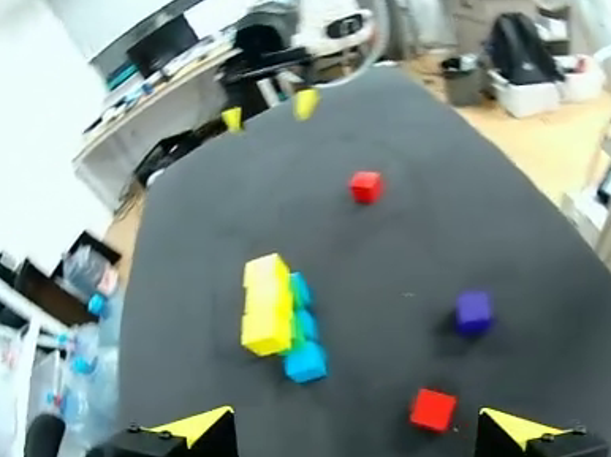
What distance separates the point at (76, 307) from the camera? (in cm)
159.7cm

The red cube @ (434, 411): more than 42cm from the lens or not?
no

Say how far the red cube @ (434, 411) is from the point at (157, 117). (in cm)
350.4cm

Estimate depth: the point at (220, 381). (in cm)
36.2cm

